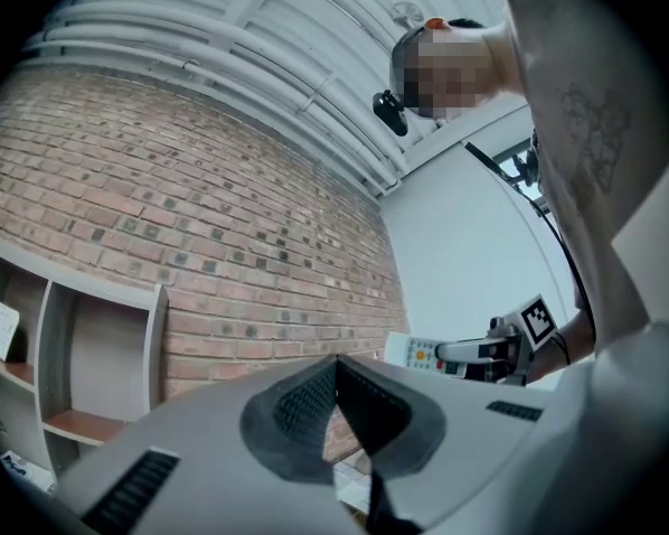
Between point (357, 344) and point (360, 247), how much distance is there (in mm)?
618

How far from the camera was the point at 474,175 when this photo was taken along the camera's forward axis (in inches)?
43.52

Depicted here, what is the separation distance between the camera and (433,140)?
52.76 inches

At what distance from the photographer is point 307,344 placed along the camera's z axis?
1.910 ft

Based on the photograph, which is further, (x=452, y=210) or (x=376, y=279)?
(x=452, y=210)

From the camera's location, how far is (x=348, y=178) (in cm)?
149.2

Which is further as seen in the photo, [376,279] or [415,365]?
[376,279]

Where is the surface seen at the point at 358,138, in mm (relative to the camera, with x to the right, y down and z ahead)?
(227, -1226, 1378)

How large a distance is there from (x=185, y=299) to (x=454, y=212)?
5.630ft

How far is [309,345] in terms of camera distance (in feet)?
1.924

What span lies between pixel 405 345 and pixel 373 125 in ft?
4.547

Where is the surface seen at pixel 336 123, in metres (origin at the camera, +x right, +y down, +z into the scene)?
(0.012, -0.992, 0.967)

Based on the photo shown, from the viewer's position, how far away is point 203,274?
0.429 m

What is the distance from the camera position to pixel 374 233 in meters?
1.381

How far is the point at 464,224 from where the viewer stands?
3.671ft

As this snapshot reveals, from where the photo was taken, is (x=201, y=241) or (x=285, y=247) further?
(x=285, y=247)

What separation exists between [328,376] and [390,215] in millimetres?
1797
